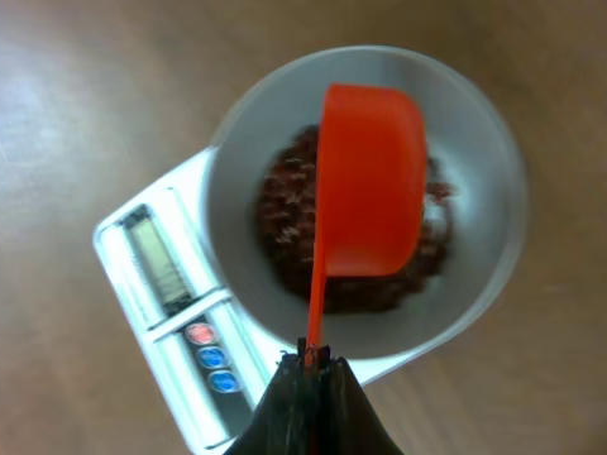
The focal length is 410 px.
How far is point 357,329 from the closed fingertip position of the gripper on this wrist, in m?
0.079

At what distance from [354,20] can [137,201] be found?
172 mm

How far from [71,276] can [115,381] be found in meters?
0.074

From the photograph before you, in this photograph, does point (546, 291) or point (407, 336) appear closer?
point (407, 336)

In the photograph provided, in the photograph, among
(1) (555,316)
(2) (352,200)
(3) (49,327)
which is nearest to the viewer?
(2) (352,200)

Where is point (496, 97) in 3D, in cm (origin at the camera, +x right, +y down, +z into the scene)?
(11.0, -7.4, 22.8)

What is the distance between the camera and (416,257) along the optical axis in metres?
0.184

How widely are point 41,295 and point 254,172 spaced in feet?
0.625

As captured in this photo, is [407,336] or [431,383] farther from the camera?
[431,383]

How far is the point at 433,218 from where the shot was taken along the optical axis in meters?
0.185

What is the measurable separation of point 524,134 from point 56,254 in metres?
0.300

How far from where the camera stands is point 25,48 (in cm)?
30.0

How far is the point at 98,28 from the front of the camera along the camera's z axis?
289mm

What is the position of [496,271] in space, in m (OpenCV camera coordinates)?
(0.068, 0.015, 0.141)

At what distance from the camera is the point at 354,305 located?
0.605 feet

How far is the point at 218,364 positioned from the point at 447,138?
16.5 centimetres

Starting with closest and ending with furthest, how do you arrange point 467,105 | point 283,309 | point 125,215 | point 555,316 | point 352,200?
1. point 352,200
2. point 467,105
3. point 283,309
4. point 555,316
5. point 125,215

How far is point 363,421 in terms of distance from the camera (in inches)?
2.55

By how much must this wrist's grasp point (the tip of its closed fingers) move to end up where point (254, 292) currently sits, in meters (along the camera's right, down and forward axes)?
(-0.024, -0.008, 0.074)

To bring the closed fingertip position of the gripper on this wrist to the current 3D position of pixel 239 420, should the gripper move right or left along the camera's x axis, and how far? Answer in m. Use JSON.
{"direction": "left", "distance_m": 0.038}

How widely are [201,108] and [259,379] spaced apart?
0.170 m

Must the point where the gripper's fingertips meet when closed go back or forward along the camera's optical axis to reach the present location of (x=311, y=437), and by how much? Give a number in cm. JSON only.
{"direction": "back", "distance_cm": 3.3}

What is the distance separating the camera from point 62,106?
0.947 feet

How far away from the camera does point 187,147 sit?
265 mm

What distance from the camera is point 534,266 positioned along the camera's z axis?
0.215 metres

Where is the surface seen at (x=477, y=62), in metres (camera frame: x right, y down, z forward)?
(0.101, -0.096, 0.232)
